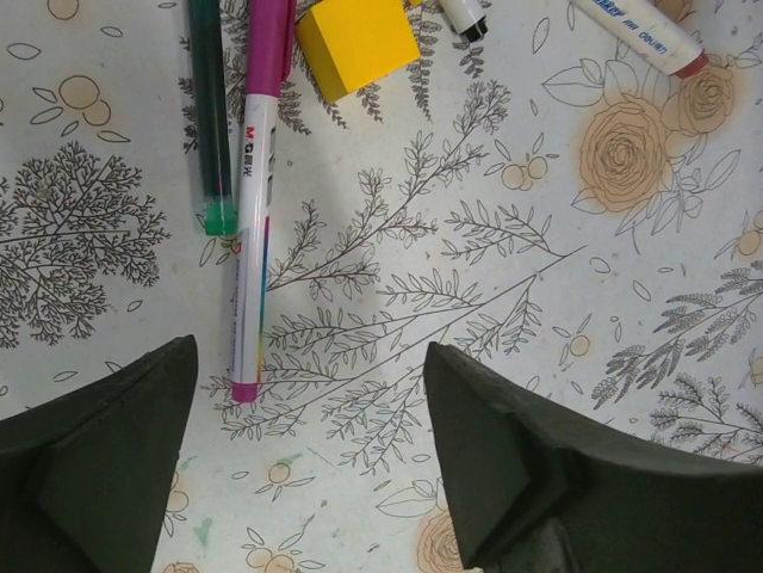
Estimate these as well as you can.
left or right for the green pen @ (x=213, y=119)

Looks like left.

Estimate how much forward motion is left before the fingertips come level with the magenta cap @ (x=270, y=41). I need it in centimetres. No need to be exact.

About 7 centimetres.

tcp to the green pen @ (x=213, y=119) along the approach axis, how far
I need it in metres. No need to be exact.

The green pen @ (x=213, y=119): 0.06 metres.

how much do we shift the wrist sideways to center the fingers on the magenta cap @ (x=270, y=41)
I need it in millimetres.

Maybe 11 millimetres to the left.

